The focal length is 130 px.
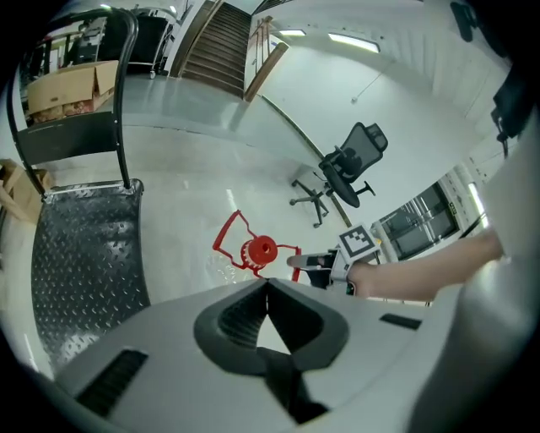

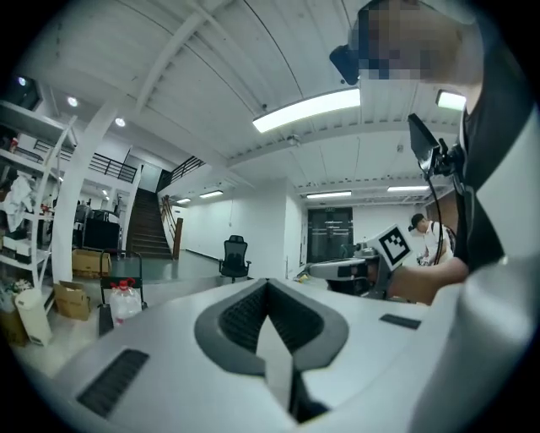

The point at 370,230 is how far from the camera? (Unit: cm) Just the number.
419.9

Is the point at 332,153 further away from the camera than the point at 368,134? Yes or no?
Yes

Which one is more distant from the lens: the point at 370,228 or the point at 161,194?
point at 161,194

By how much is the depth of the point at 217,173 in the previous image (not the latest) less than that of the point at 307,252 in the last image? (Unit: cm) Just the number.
424.9

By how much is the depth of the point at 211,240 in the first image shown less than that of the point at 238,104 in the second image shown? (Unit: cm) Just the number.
66.7

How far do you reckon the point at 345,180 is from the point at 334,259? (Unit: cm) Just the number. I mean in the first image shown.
140.5

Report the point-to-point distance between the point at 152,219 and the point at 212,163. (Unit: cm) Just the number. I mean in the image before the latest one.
60.8

